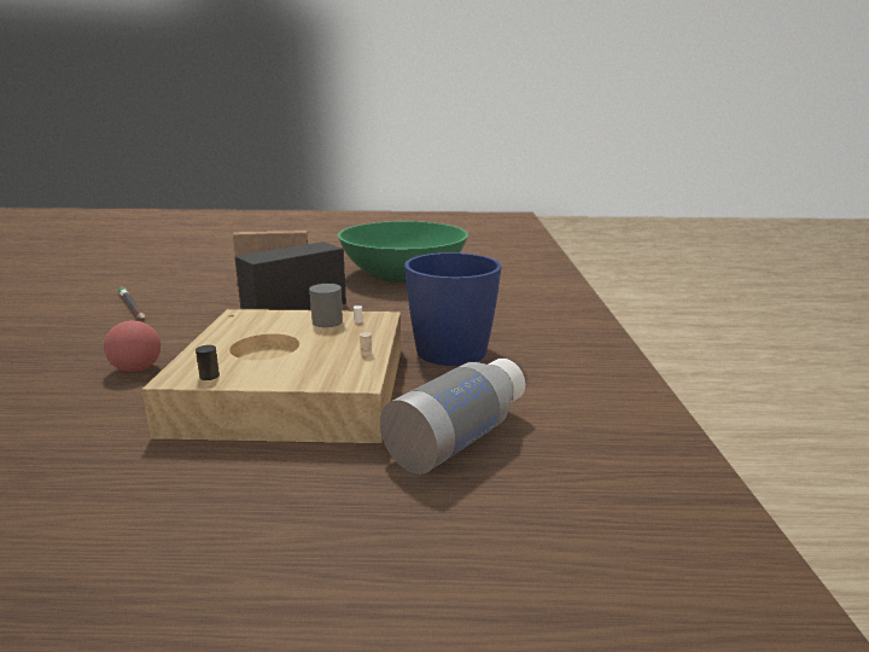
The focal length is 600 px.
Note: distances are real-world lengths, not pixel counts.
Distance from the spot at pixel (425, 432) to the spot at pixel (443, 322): 149 mm
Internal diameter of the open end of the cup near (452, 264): 72 mm
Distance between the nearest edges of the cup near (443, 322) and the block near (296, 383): 8 mm
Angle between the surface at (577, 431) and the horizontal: 0°
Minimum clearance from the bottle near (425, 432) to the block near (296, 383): 10 mm
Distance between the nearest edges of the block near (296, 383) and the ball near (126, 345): 39 mm
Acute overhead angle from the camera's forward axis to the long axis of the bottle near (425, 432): 41°
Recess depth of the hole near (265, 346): 11 mm
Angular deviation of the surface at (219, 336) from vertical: 90°
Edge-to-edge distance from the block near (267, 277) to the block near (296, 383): 54 mm
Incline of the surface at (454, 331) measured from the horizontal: 82°
